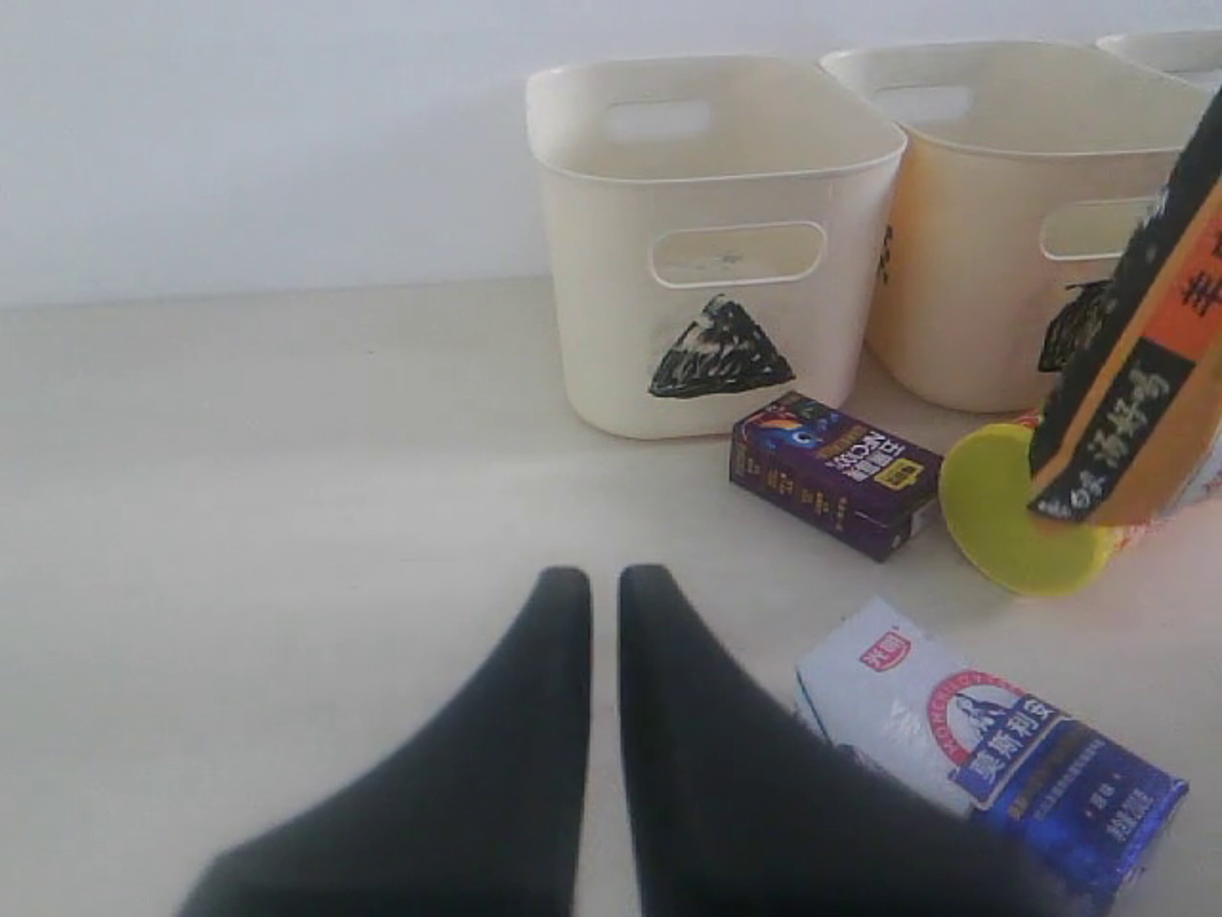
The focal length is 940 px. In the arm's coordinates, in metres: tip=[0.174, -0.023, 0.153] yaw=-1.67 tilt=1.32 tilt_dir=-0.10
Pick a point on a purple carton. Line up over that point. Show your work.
Purple carton: pixel (846, 476)
Going straight down, the gripper lands: below the picture
Error right in the picture ≈ 0.099 m
Error up in the picture ≈ 0.234 m
Picture right, in the arm's axes = (cos(yaw), sin(yaw)) = (cos(-1.67), sin(-1.67)) = (-0.099, -0.995)
Picture up, in the arm's axes = (-sin(yaw), cos(yaw)) = (0.995, -0.099)
Move = error right · picture right + error up · picture up = 0.099 · (-0.099, -0.995) + 0.234 · (0.995, -0.099) = (0.223, -0.122) m
Target = tip + move = (0.174, -0.023) + (0.223, -0.122) = (0.397, -0.145) m
Length of the move = √(0.223² + (-0.122)²) = 0.254 m
Lined up before the move (within 0.02 m)? 0.254 ≥ 0.02, so no
